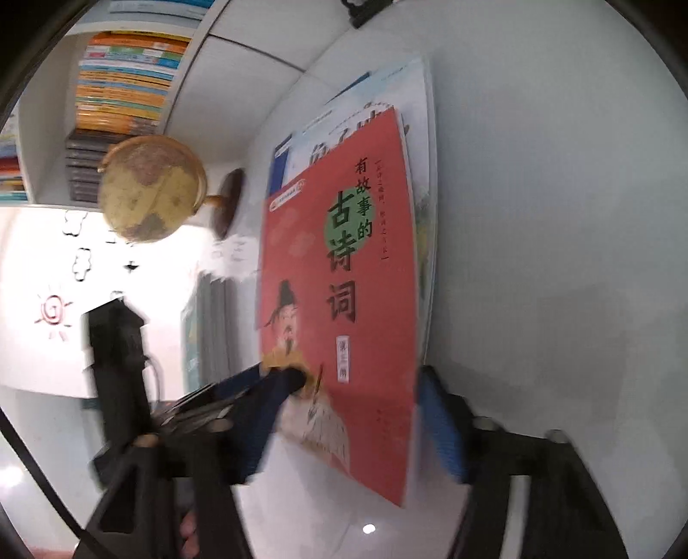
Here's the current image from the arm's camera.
| the point at <353, 362> z distance from camera | 0.15 m |
| the point at <164, 269> z distance from camera | 1.36 m |
| estimated depth of the point at <465, 186> | 0.12 m |
| the point at <283, 465> depth (from camera) | 0.23 m |
| nearer to lens (the point at <164, 287> / the point at <239, 220>) | The point at <239, 220> |
| the point at <145, 169> camera depth | 0.25 m |
| est. distance the point at <353, 362> to the point at <164, 287> | 1.63 m |
